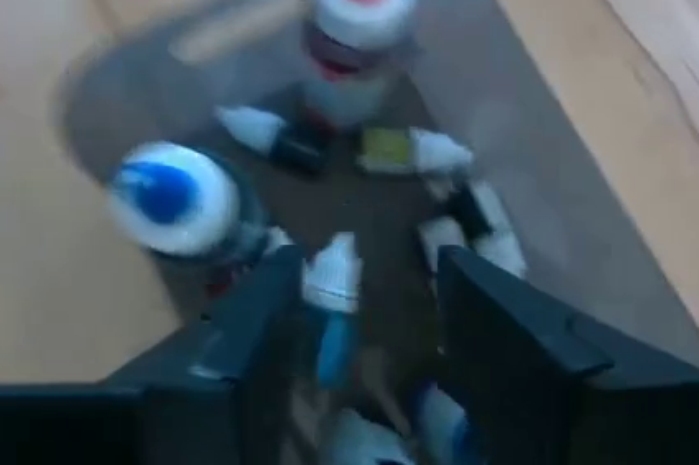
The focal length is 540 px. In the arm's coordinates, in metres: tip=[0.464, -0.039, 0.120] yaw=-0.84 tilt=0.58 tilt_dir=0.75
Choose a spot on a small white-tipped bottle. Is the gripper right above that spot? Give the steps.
Small white-tipped bottle: pixel (333, 276)
Where the gripper would land: (359, 291)
Gap right in the image ≈ -0.012 m
Gap up in the image ≈ 0.005 m
Image right, in the arm's axes = (cos(yaw), sin(yaw)) = (cos(-0.84), sin(-0.84)) = (0.667, -0.745)
Image up, in the arm's axes = (-sin(yaw), cos(yaw)) = (0.745, 0.667)
Move = gap right × image right + gap up × image up = -0.012 × (0.667, -0.745) + 0.005 × (0.745, 0.667) = (-0.004, 0.012) m
Target = tip + move = (0.464, -0.039) + (-0.004, 0.012) = (0.460, -0.027) m
Distance to move = √((-0.004)² + 0.012²) = 0.013 m
Lined up (within 0.02 m)? 0.013 < 0.02, so yes
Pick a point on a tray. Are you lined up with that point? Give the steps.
Tray: pixel (555, 202)
Where the gripper would land: (359, 291)
Gap right in the image ≈ 0.090 m
Gap up in the image ≈ 0.039 m
Image right, in the arm's axes = (cos(yaw), sin(yaw)) = (cos(-0.84), sin(-0.84)) = (0.667, -0.745)
Image up, in the arm's axes = (-sin(yaw), cos(yaw)) = (0.745, 0.667)
Move = gap right × image right + gap up × image up = 0.090 × (0.667, -0.745) + 0.039 × (0.745, 0.667) = (0.089, -0.041) m
Target = tip + move = (0.464, -0.039) + (0.089, -0.041) = (0.553, -0.080) m
Distance to move = √(0.089² + (-0.041)²) = 0.098 m
Lined up (within 0.02 m)? 0.098 ≥ 0.02, so no
